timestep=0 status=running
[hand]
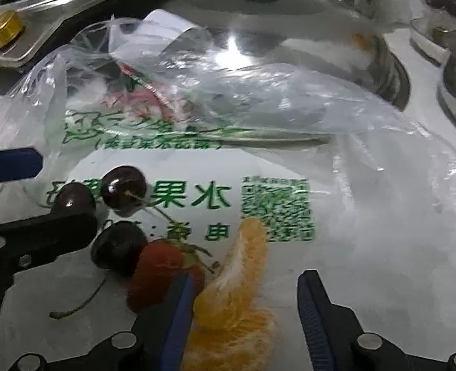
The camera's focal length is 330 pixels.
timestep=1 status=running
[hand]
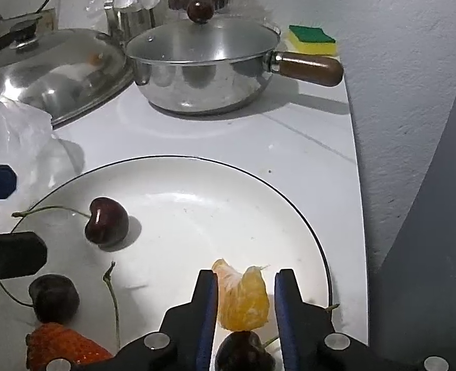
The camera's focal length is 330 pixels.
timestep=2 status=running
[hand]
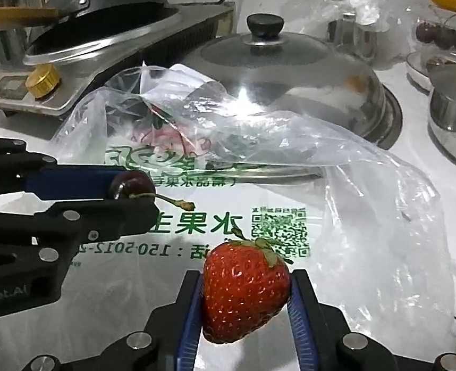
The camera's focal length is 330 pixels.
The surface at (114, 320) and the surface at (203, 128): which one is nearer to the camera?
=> the surface at (114, 320)
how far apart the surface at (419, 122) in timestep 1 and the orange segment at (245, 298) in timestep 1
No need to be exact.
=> approx. 632 mm
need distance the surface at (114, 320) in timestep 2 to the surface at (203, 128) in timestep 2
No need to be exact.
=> approx. 159 mm
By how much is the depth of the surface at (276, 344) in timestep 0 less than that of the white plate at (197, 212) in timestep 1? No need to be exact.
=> 79 mm
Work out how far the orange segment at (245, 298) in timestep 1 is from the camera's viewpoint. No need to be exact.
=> approx. 124 mm
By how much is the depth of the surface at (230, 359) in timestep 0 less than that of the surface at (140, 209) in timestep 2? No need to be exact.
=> 38 mm
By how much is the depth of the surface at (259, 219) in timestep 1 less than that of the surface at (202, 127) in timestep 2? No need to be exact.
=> 66 mm
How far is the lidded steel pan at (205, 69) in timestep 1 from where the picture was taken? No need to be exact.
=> approx. 280 mm
